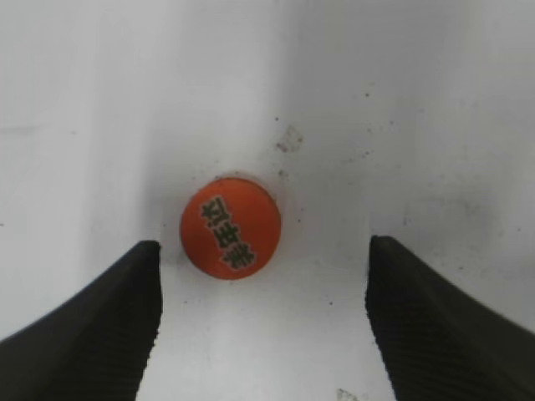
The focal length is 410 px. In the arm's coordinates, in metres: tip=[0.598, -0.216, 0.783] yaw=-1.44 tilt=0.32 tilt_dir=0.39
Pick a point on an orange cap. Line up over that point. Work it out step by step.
Orange cap: pixel (230, 227)
Going straight down, the gripper lands at: (265, 271)
Gap right in the picture ≈ -0.010 m
Gap up in the picture ≈ 0.015 m
Picture right, in the arm's axes = (cos(yaw), sin(yaw)) = (cos(-1.44), sin(-1.44)) = (0.130, -0.991)
Picture up, in the arm's axes = (-sin(yaw), cos(yaw)) = (0.991, 0.130)
Move = gap right * picture right + gap up * picture up = -0.010 * (0.130, -0.991) + 0.015 * (0.991, 0.130) = (0.014, 0.012) m
New position = tip + move = (0.598, -0.216) + (0.014, 0.012) = (0.612, -0.204) m
Distance to move = sqrt(0.014^2 + 0.012^2) = 0.018 m
Lined up already (within 0.02 m)? 0.018 < 0.02, so yes
